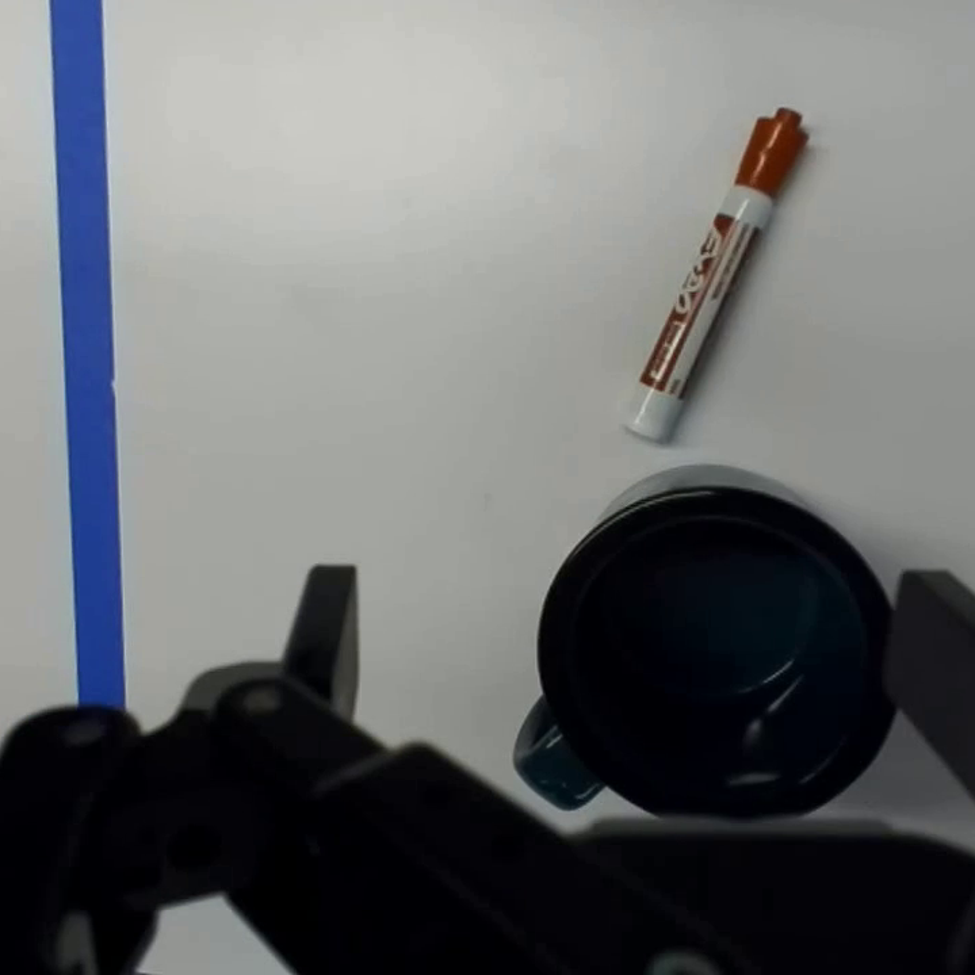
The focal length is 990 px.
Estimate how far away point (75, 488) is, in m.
0.440
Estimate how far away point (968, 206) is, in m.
0.342
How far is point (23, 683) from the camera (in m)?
0.463
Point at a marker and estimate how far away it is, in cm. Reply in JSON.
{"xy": [703, 283], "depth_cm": 35.4}
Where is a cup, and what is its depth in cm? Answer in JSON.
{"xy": [719, 652], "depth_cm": 33.3}
